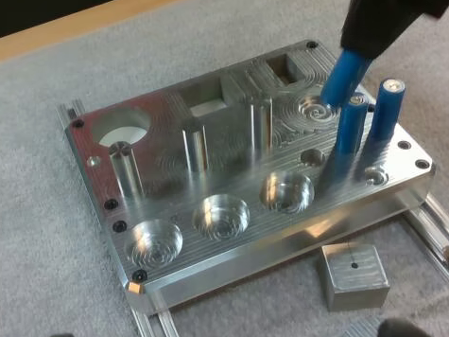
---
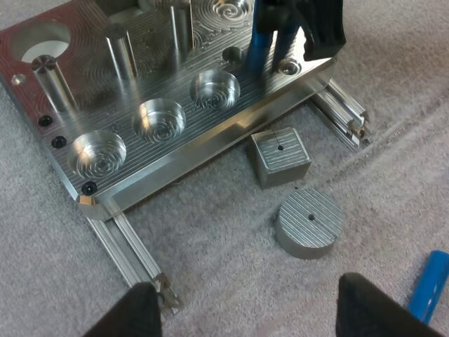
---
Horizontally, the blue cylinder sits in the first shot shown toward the right.
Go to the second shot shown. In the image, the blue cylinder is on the right.
